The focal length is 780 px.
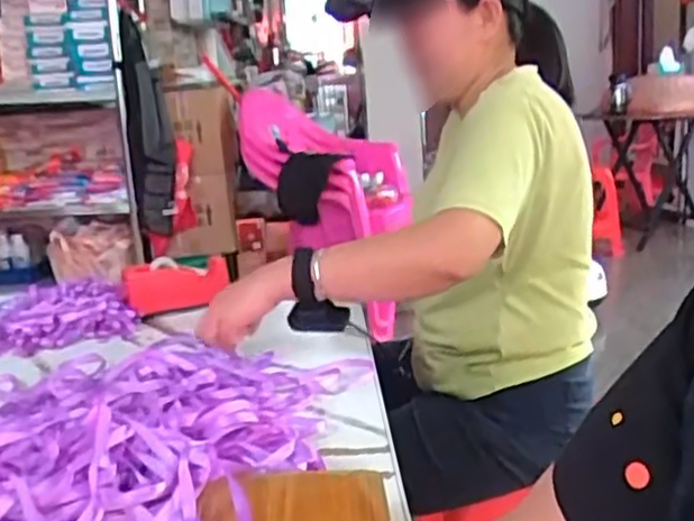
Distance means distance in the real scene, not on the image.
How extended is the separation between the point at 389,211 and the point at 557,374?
1917mm

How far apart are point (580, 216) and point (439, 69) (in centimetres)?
28.2

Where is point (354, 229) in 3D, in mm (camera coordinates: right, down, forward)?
(28, -117, 2971)

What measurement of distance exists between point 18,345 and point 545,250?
70.7 cm

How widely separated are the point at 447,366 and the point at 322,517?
25.32 inches

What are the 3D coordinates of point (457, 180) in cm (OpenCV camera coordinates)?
(12.7, -9.2, 89.7)

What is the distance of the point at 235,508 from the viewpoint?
20.81 inches

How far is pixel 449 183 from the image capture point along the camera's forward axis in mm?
897

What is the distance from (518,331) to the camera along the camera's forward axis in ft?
3.504

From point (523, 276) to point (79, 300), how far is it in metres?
0.613

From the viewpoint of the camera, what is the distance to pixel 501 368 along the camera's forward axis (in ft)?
3.544

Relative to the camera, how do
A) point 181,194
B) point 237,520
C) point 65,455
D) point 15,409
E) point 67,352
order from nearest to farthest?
point 237,520, point 65,455, point 15,409, point 67,352, point 181,194

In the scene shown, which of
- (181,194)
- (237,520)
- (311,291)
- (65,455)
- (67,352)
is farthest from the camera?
(181,194)

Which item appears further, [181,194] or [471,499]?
[181,194]

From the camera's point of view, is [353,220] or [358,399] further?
[353,220]

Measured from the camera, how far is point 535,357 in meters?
1.085

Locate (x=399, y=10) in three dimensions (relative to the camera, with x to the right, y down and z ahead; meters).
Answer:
(0.076, -0.365, 1.137)

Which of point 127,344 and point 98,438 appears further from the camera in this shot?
point 127,344

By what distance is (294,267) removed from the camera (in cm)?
90.2

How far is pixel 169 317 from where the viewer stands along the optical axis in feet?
3.708

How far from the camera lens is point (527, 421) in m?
1.091

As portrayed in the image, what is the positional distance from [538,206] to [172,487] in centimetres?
62.1

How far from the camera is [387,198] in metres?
2.955
